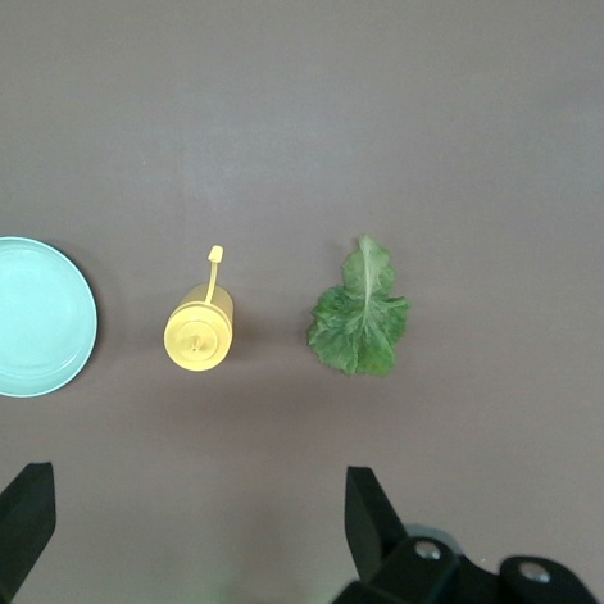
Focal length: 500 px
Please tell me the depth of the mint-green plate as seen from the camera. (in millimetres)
About 617 millimeters.
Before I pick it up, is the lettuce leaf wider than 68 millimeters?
Yes.
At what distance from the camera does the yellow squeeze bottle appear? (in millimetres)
That's 448 millimeters.
